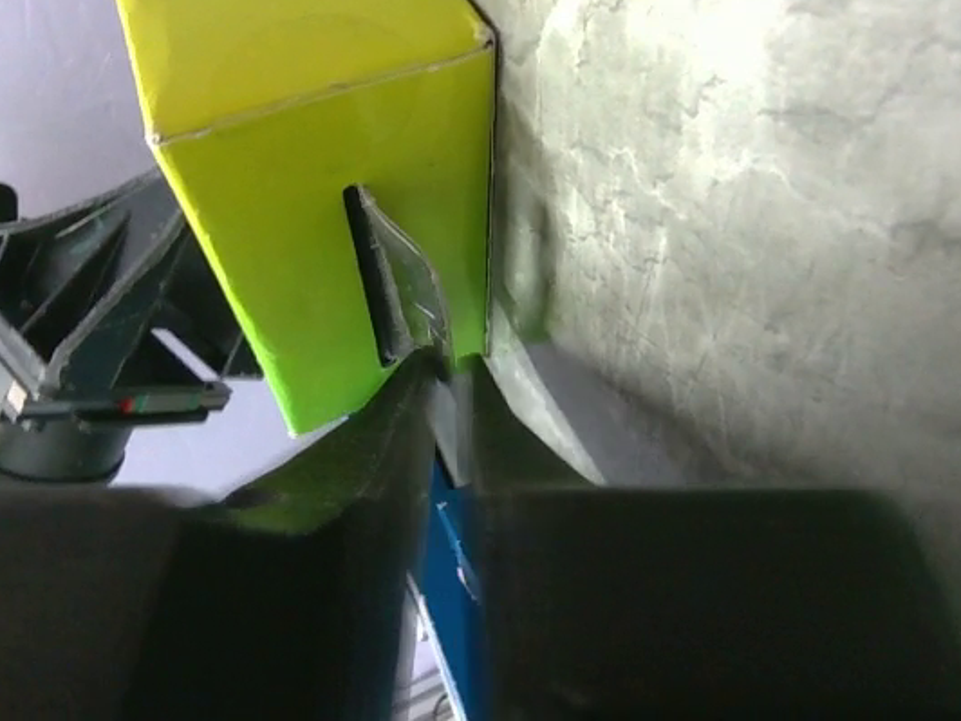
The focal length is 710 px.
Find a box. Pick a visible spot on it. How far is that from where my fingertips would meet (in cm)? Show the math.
Where the fingertips would meet: at (445, 371), depth ≈ 14.9 cm
Box: at (309, 53), depth ≈ 10.8 cm
Ahead = object depth − fingertip depth = 10.8 − 14.9 = -4.1 cm
Right of the fingertips ≈ -1.9 cm
Down from the fingertips ≈ -5.4 cm
Total distance = √(ahead² + right² + down²) = √((-4.1)² + (-1.9)² + (-5.4)²) = 7.0 cm
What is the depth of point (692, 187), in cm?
7.4
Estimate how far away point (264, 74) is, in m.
0.105
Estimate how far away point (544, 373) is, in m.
0.143
